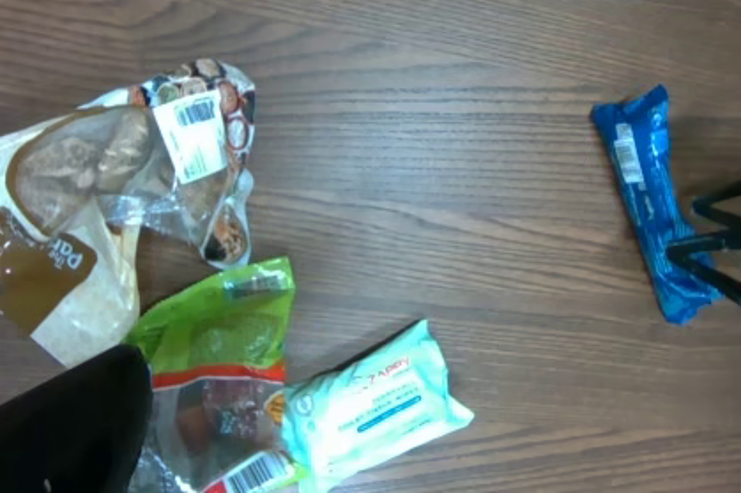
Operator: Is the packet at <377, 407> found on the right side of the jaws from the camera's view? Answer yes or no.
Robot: No
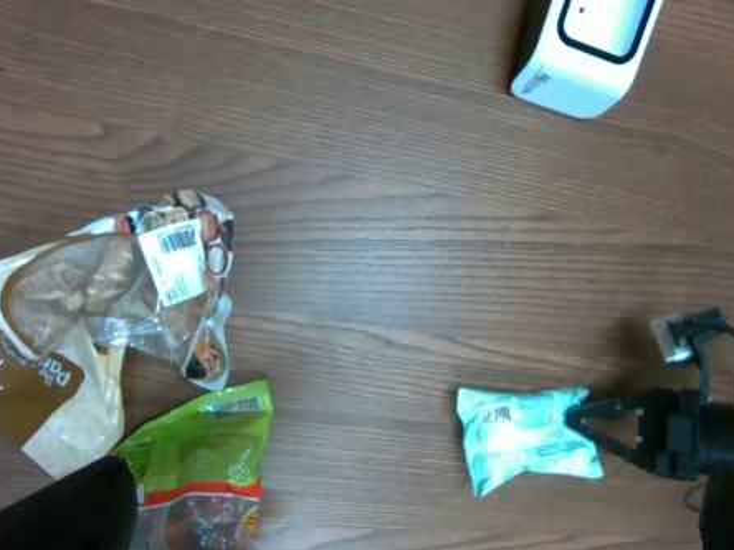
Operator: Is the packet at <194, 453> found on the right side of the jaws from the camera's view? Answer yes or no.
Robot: No
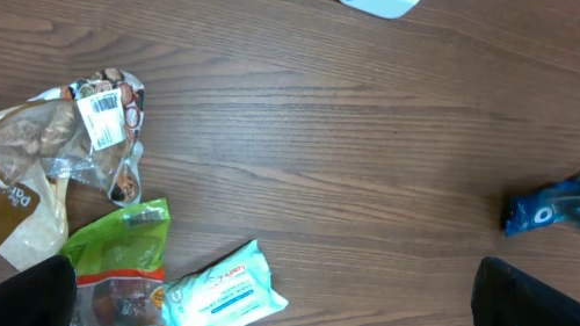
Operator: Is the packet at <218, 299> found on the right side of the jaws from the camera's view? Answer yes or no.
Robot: No
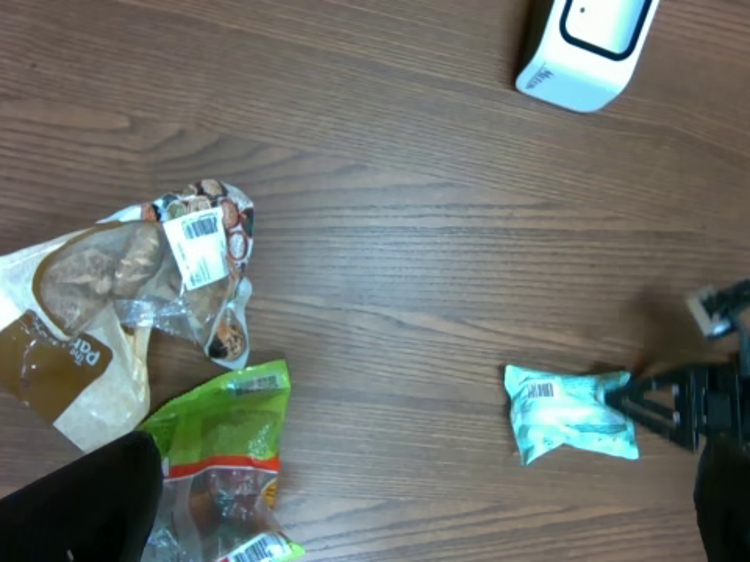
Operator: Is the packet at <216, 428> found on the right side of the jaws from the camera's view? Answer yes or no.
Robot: No
